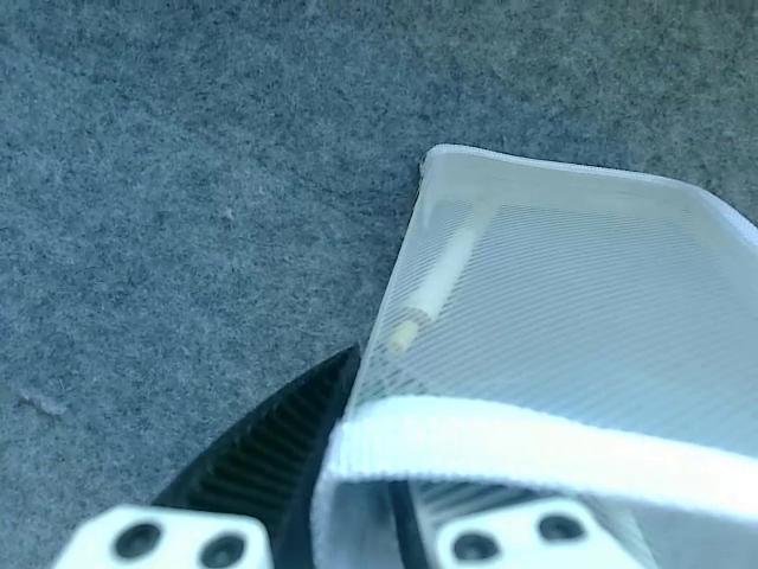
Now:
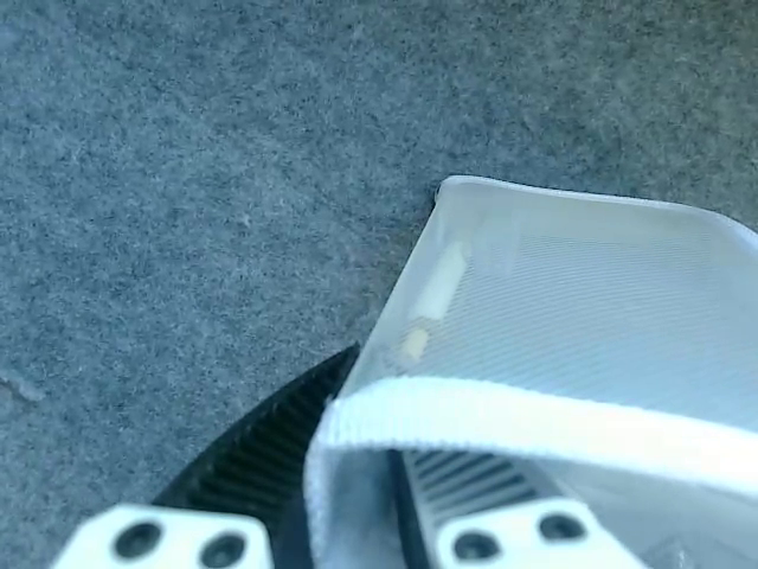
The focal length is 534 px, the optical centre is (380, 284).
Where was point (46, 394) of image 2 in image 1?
[67, 407]
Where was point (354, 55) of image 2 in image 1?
[311, 31]
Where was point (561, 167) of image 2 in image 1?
[538, 111]
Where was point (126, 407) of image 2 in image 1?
[143, 410]
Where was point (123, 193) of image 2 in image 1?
[109, 205]
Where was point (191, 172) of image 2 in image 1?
[169, 174]
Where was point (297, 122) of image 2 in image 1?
[265, 109]
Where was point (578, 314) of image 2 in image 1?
[571, 258]
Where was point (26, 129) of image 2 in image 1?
[9, 157]
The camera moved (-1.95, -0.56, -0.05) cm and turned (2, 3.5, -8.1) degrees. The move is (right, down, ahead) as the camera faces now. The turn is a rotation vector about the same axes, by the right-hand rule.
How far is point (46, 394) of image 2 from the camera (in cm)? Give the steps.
In image 1: (67, 407)
Lens distortion: small
Corrected for the turn = (67, 407) rotated by (-2, -3.5, 8.1) degrees = (2, 382)
Disparity in x = 2 - 46 = -44 px
Pixels from centre = 2 - 380 = -378 px
Depth = (focal length * move right - pixels from centre * move ahead) / disparity = (534 * (-1.95) - (-378) * (-0.05)) / (-44) = (-1041.3 - 18.9) / (-44) = -1060.2 / (-44) = 24.1 cm
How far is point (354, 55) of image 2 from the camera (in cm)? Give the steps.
In image 1: (311, 31)
Lens distortion: small
Corrected for the turn = (311, 31) rotated by (-2, -3.5, 8.1) degrees = (314, 42)
Disparity in x = 314 - 354 = -40 px
Pixels from centre = 314 - 380 = -66 px
Depth = (focal length * move right - pixels from centre * move ahead) / disparity = (534 * (-1.95) - (-66) * (-0.05)) / (-40) = (-1041.3 - 3.3) / (-40) = -1044.6 / (-40) = 26.1 cm
